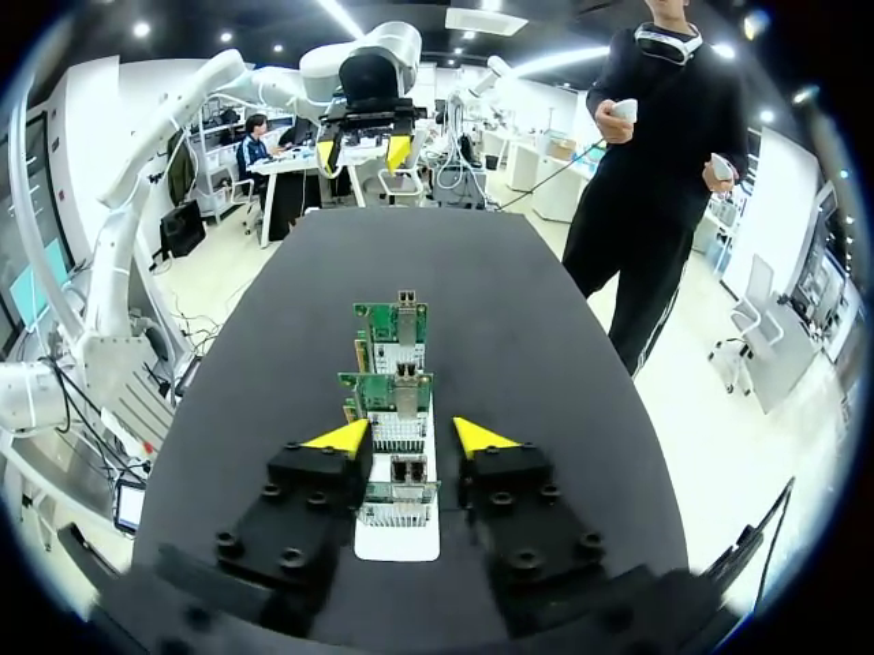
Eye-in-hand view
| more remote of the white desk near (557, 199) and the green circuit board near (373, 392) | The white desk. |
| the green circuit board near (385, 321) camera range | 9.9 inches. |
